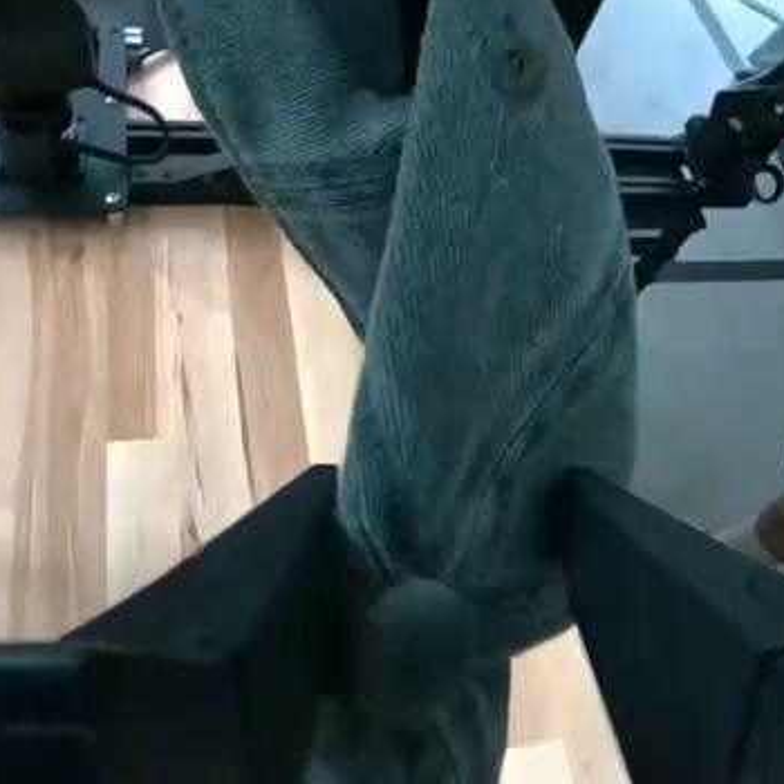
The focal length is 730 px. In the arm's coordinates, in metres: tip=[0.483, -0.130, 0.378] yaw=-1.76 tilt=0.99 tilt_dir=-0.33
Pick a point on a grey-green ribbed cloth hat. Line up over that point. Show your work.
Grey-green ribbed cloth hat: at (484, 292)
Spot straight below the gripper: (454, 513)
Offset right in the picture ≈ -0.003 m
Offset up in the picture ≈ 0.017 m
Picture right, in the arm's axes = (cos(yaw), sin(yaw)) = (cos(-1.76), sin(-1.76)) = (-0.188, -0.982)
Picture up, in the arm's axes = (-sin(yaw), cos(yaw)) = (0.982, -0.188)
Move = offset right * picture right + offset up * picture up = -0.003 * (-0.188, -0.982) + 0.017 * (0.982, -0.188) = (0.017, 0.000) m
Goal = tip + move = (0.483, -0.130) + (0.017, 0.000) = (0.500, -0.130) m
Distance to move = sqrt(0.017^2 + 0.000^2) = 0.017 m
Lined up before the move (within 0.02 m)? 0.017 < 0.02, so yes
